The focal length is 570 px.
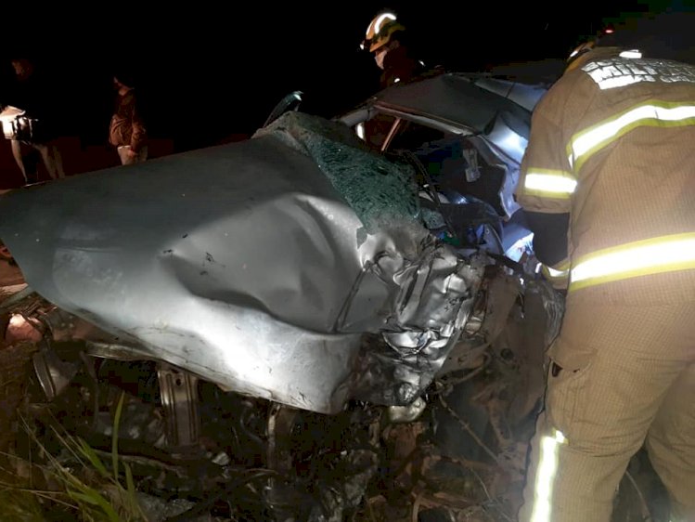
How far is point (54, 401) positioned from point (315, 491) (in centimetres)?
95

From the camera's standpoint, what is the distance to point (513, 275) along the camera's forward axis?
195 cm

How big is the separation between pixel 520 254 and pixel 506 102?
743 mm

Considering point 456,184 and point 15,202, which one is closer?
point 15,202

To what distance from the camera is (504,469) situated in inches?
74.1

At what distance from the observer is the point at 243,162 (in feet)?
6.04

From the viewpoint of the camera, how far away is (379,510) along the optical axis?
195cm

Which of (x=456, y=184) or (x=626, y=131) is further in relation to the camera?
(x=456, y=184)

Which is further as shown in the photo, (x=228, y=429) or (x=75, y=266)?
(x=228, y=429)

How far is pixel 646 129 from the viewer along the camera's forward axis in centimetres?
150

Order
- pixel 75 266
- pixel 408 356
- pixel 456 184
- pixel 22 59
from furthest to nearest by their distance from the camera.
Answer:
pixel 22 59 > pixel 456 184 > pixel 408 356 > pixel 75 266

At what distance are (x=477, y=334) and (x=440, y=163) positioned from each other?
1452 mm

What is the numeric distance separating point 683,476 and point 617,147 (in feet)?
3.59

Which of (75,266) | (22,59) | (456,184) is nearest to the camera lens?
(75,266)

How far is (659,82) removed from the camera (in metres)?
1.59

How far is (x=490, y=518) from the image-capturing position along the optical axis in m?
1.90

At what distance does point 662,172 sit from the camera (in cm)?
147

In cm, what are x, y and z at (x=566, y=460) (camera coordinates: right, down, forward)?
(63, 58, 165)

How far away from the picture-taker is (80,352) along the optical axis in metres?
1.91

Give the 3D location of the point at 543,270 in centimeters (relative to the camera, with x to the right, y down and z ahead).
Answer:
(74, 4, 214)

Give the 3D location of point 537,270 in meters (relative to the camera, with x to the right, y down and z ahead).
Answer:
(0.85, 0.04, 2.54)

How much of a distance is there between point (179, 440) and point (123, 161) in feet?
18.4

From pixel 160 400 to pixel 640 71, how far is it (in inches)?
73.8
